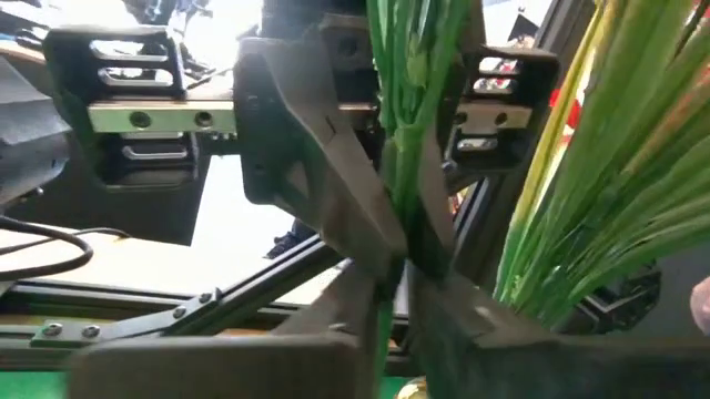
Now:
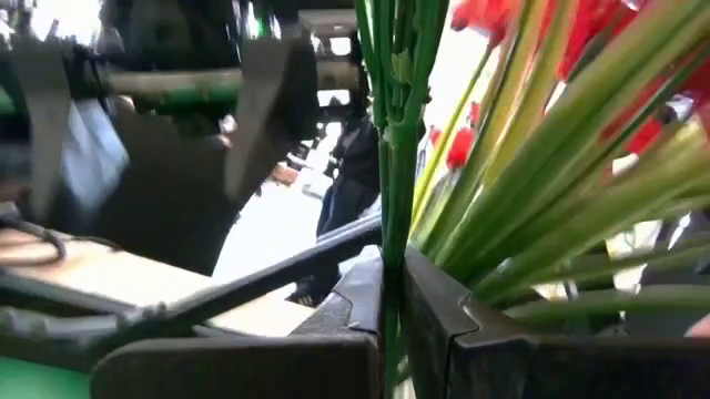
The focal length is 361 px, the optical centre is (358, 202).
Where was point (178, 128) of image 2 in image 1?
moved
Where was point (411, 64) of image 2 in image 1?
moved
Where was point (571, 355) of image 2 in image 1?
on the gripper
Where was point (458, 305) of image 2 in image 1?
on the gripper
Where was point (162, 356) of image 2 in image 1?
on the gripper
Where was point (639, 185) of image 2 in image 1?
out of view
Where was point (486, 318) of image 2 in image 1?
on the gripper
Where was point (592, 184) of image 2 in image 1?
out of view
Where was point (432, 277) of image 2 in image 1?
on the gripper
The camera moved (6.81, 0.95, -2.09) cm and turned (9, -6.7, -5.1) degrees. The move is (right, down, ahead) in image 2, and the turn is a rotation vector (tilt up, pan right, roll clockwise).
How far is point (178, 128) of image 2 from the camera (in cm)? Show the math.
Match in image 1: it moved, so can't triangulate
Depth: about 18.2 cm
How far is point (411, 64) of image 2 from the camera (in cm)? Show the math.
Match in image 1: it moved, so can't triangulate
Depth: about 8.7 cm
